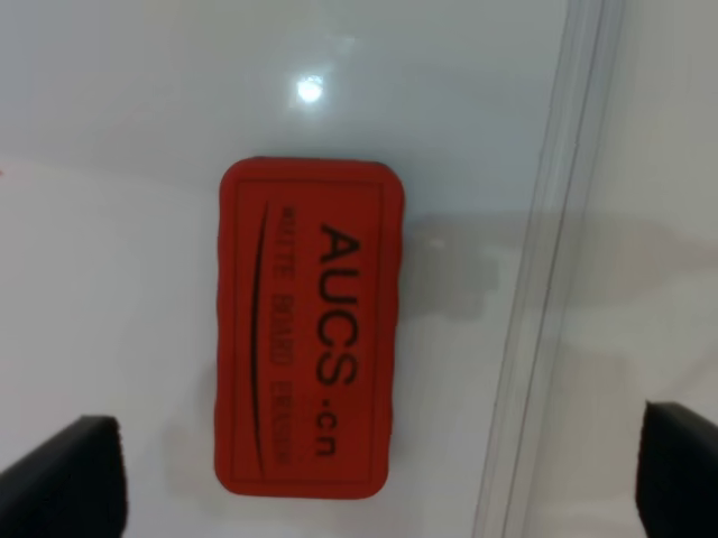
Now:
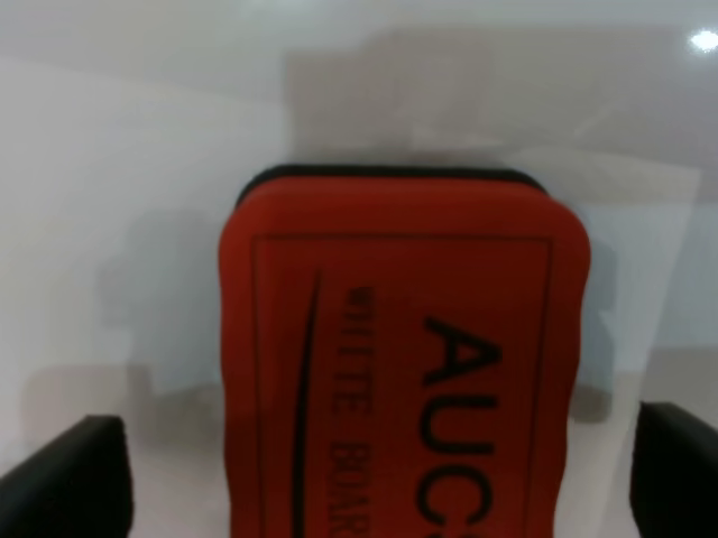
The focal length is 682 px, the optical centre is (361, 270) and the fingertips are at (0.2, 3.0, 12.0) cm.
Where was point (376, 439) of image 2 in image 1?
[296, 293]
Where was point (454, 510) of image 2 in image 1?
[338, 337]
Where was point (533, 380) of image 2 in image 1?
[375, 260]
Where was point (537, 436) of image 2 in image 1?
[378, 292]
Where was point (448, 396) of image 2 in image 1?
[333, 269]
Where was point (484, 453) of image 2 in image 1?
[352, 303]
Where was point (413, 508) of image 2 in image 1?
[315, 335]
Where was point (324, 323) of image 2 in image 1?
[270, 226]
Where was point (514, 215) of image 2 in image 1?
[362, 170]
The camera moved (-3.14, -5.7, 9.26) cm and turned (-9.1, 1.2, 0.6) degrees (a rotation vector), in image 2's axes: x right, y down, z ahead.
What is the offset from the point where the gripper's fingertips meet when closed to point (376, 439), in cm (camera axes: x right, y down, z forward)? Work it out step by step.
In image 1: (296, 293)
Lens distortion: small
Without the rotation = (296, 293) rotated by (9.1, -1.2, -0.6) degrees = (281, 185)
Parallax in y = 185 − 439 = -254 px
Pixels from centre = 185 − 270 = -85 px
Depth = (focal length × move down − pixels from centre × move ahead) / parallax = (682 × (-5.7) − (-85) × 9.26) / (-254) = (-3887.4 − (-787.1)) / (-254) = -3100.3 / (-254) = 12.2 cm
Right of the camera = (x − centre x) × depth / focal length = (376 − 361) × 12.2 / 682 = 0.3 cm
Down from the camera = (y − centre y) × depth / focal length = (439 − 270) × 12.2 / 682 = 3.0 cm
Offset = (right, down, depth) − fingertips = (0.3, 3.0, 12.2) − (0.2, 3.0, 12.0) = (0.1, 0.0, 0.2) cm
Would the fingertips close on that exact spot? yes
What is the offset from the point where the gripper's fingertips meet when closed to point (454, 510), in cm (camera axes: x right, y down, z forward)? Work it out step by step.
In image 1: (338, 337)
Lens distortion: small
Without the rotation = (338, 337) rotated by (9.1, -1.2, -0.6) degrees = (324, 229)
Parallax in y = 229 − 510 = -281 px
Pixels from centre = 229 − 270 = -41 px
Depth = (focal length × move down − pixels from centre × move ahead) / parallax = (682 × (-5.7) − (-41) × 9.26) / (-281) = (-3887.4 − (-379.66)) / (-281) = -3507.74 / (-281) = 12.5 cm
Right of the camera = (x − centre x) × depth / focal length = (454 − 361) × 12.5 / 682 = 1.7 cm
Down from the camera = (y − centre y) × depth / focal length = (510 − 270) × 12.5 / 682 = 4.4 cm
Offset = (right, down, depth) − fingertips = (1.7, 4.4, 12.5) − (0.2, 3.0, 12.0) = (1.5, 1.4, 0.5) cm
Would the fingertips close on that exact spot? maybe
